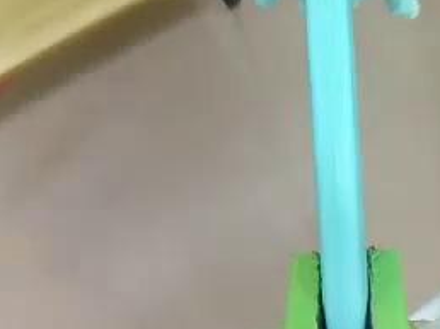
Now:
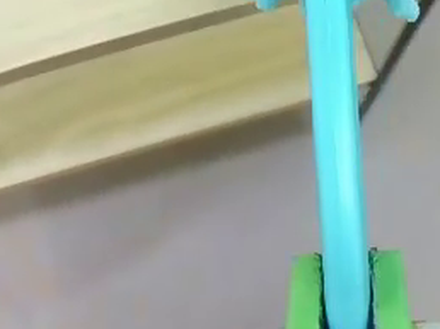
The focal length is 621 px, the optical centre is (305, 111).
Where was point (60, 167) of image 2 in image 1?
[1, 71]
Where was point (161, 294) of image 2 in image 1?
[103, 178]
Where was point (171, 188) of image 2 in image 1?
[91, 83]
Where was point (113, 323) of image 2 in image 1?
[67, 214]
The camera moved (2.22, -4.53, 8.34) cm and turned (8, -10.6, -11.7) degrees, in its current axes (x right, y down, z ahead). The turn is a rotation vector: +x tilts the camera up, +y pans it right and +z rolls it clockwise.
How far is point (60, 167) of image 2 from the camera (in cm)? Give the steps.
Same point in image 1: (1, 71)
Lens distortion: too large to triangulate
Estimated depth: about 41.6 cm
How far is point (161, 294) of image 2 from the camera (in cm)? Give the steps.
Same point in image 1: (103, 178)
Lens distortion: too large to triangulate
Estimated depth: about 55.0 cm
